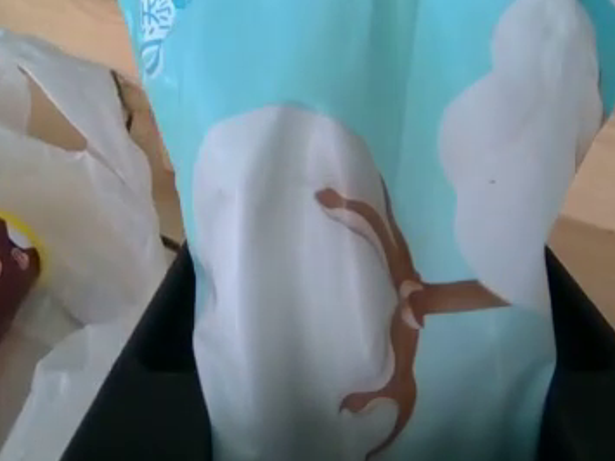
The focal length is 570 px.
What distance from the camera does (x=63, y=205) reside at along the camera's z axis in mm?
326

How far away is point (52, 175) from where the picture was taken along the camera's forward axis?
1.066 feet

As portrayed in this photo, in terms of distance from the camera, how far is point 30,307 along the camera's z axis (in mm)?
325

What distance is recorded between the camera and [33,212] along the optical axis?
1.078 ft

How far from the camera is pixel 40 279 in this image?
332 mm

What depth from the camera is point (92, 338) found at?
0.249 metres
